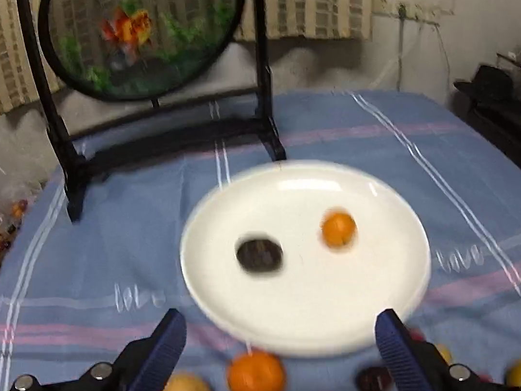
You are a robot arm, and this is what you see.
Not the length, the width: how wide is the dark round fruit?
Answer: roughly 4.4 cm
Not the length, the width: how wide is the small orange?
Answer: roughly 3.9 cm
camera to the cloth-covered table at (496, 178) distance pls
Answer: roughly 39.0 cm
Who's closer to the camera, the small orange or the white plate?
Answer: the small orange
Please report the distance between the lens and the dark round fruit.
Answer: roughly 28.6 cm
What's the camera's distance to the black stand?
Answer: roughly 28.9 cm
